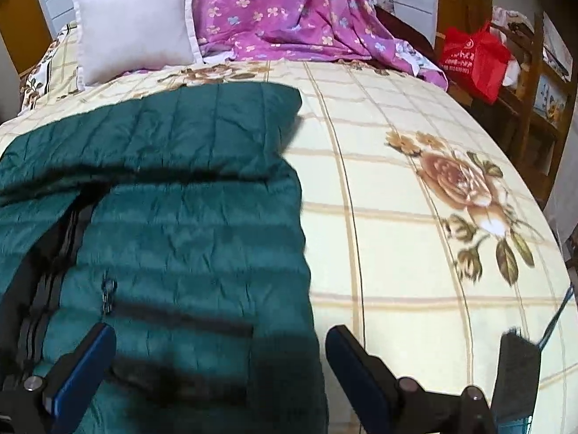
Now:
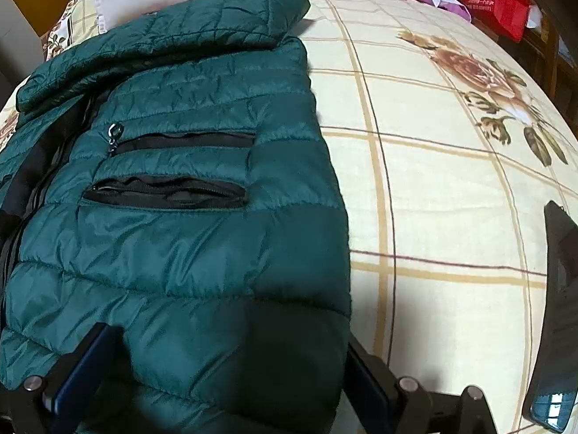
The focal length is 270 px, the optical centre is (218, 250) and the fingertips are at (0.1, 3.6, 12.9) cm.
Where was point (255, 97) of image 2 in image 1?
[252, 273]
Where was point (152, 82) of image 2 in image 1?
[141, 213]
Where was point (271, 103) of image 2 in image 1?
[270, 286]
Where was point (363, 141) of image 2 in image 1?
[348, 312]
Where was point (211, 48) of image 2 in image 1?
[203, 175]
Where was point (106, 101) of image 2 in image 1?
[91, 223]
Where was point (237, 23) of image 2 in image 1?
[233, 151]
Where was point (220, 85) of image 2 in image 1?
[216, 243]
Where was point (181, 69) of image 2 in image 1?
[170, 197]
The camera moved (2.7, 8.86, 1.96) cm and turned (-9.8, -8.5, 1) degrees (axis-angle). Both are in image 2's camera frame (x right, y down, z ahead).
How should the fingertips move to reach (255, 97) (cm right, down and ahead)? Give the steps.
Same point in image 1: (252, 273)
Lens distortion: too large to triangulate
Depth by eye ≈ 16.3 cm
Right of the camera ≈ 2.5 cm
Down from the camera ≈ -10.4 cm
Offset = (right, down, depth) - fingertips = (2.5, -10.4, 16.3) - (0.1, 3.6, 12.9) = (2.4, -14.0, 3.4) cm
If I closed now, would that point be between the fingertips? no
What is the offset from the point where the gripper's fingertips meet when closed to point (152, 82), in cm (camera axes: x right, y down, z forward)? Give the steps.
Same point in image 1: (141, 213)
Lens distortion: too large to triangulate
Depth by eye ≈ 22.2 cm
Right of the camera ≈ -6.4 cm
Down from the camera ≈ -16.4 cm
Offset = (right, down, depth) - fingertips = (-6.4, -16.4, 22.2) - (0.1, 3.6, 12.9) = (-6.5, -20.0, 9.3) cm
If I closed now, would that point be between the fingertips? no
